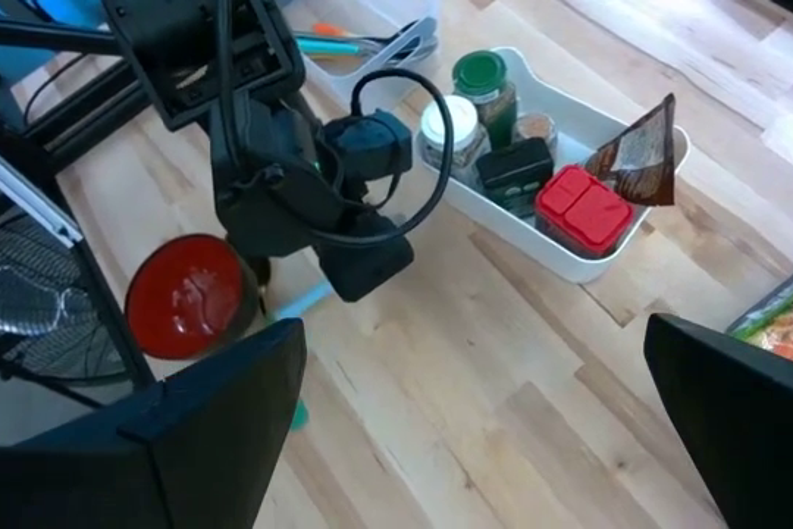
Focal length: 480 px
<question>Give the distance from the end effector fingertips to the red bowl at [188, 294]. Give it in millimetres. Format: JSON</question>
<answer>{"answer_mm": 412}</answer>
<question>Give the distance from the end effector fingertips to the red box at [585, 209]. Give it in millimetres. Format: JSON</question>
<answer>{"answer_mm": 268}</answer>
